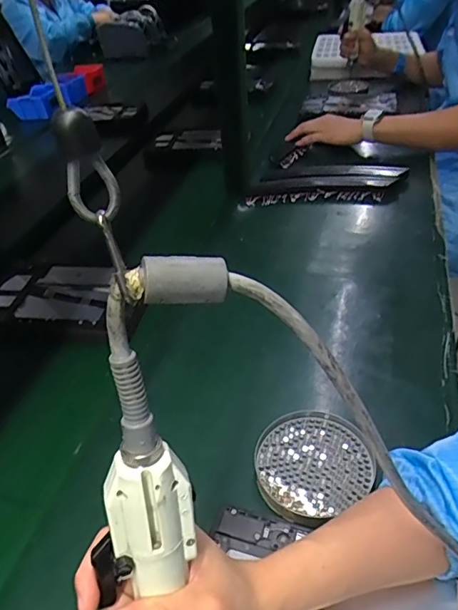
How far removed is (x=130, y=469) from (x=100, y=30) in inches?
82.20

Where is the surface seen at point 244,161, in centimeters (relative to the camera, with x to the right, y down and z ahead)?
(3.0, -28.4, 94.3)

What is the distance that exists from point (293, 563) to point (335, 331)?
352 mm

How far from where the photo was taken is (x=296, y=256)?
0.791 m

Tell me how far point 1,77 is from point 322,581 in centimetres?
175.8

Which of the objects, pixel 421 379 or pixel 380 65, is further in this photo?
pixel 380 65

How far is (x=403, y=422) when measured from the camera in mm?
504

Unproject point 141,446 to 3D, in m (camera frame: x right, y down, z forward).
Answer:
(-0.042, 0.068, 0.230)

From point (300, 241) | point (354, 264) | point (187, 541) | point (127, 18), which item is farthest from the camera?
point (127, 18)

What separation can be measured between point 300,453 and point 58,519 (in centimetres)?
24.5

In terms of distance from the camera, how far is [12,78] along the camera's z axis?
156.0 centimetres

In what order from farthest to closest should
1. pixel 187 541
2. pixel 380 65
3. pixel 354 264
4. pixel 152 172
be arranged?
pixel 380 65 → pixel 152 172 → pixel 354 264 → pixel 187 541

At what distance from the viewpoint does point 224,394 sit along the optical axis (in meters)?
0.565

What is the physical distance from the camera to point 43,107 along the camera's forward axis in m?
1.390

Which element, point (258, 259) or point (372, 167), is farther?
point (372, 167)

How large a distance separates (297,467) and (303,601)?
166 millimetres

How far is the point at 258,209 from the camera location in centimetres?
89.5

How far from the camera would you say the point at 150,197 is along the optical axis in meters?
1.166

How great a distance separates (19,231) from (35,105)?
413 millimetres

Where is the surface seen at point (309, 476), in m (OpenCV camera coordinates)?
(0.079, 0.167, 0.465)

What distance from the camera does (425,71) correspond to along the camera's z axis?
54.11 inches

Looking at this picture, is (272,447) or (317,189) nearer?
(272,447)

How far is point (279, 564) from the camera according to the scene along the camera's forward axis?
317 mm
